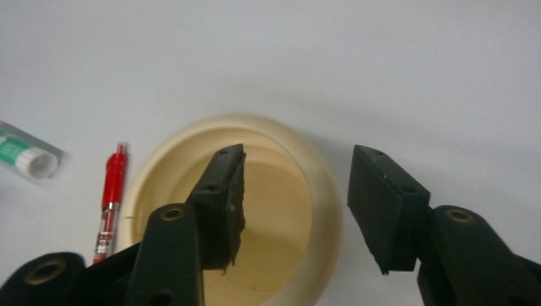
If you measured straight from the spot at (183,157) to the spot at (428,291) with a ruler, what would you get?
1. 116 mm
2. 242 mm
1.
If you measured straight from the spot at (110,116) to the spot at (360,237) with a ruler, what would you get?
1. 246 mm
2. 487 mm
1.
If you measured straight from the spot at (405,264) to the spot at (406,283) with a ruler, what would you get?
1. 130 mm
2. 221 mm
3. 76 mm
1.
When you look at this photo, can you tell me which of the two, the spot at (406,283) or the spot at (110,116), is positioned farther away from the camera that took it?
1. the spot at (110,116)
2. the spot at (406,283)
1.
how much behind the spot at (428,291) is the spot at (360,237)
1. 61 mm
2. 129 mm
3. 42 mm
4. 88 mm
2.
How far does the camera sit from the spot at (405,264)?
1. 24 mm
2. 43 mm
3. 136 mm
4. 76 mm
4.
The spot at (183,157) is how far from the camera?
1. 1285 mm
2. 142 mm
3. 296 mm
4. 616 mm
2.
